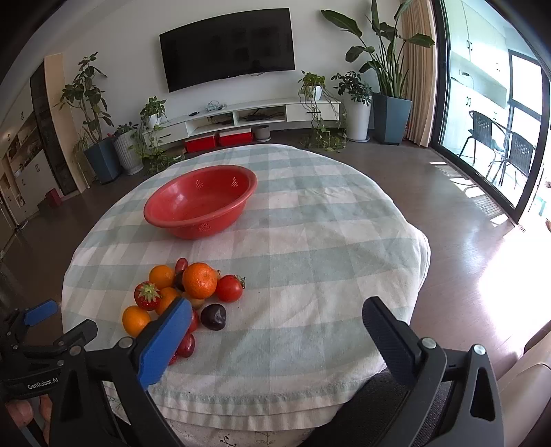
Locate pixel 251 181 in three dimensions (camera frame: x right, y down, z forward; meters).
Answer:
(-0.039, -0.092, 0.327)

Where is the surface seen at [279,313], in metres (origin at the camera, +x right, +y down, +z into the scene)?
(0.004, 0.081, 0.221)

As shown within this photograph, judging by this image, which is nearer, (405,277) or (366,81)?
(405,277)

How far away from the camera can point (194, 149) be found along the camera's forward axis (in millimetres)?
2026

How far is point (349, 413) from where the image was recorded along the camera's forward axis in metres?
0.12

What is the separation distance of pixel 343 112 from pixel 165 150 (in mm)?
1987

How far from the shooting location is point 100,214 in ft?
4.78

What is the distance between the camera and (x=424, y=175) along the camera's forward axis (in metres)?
1.40

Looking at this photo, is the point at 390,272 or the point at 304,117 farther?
the point at 304,117

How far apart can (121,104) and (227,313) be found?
2.79 m

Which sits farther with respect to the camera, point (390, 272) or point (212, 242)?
point (212, 242)

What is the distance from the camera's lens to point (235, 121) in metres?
1.82

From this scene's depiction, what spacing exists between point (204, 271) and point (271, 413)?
0.510ft

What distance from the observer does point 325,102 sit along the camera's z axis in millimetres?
1626

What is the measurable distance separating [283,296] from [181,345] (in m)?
0.13

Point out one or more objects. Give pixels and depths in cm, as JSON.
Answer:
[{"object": "dark plum", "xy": [213, 316], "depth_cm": 20.2}]

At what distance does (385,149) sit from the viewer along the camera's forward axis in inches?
70.32

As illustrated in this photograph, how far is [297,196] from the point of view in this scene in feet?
1.26
